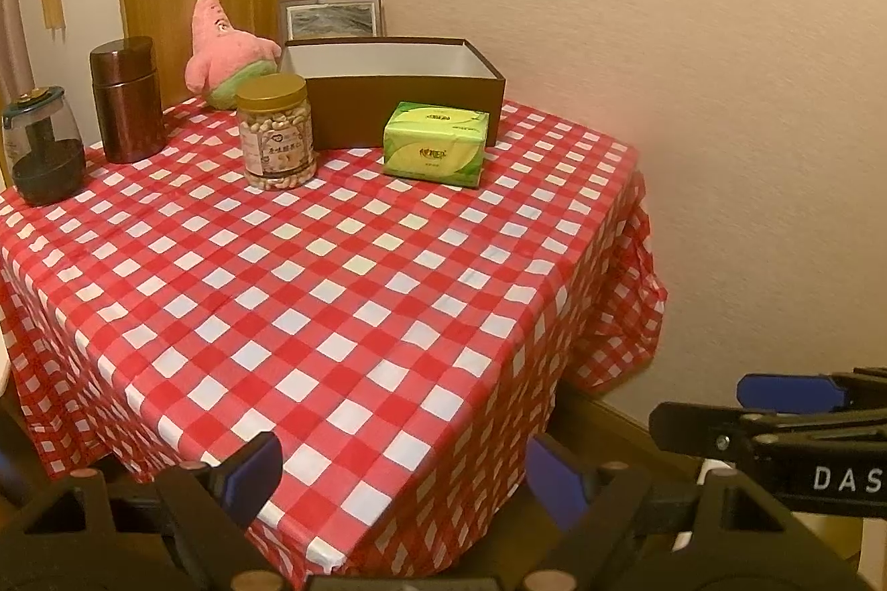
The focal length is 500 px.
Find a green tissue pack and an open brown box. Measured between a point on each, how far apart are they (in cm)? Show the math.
Green tissue pack: at (437, 145), depth: about 62.0 cm
Open brown box: at (397, 79), depth: about 65.5 cm
Gap across the image: about 12.7 cm
Depth gap = 65.5 - 62.0 = 3.5 cm
Total distance = sqrt(gap across the image^2 + depth gap^2) = sqrt(12.7^2 + 3.5^2) = 13.2 cm
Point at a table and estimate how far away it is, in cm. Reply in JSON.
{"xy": [390, 324], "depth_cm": 47.2}
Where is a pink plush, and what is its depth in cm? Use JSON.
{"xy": [219, 50], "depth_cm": 75.3}
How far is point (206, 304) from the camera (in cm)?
47.7
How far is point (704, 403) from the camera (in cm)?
102.5
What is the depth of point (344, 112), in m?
0.681
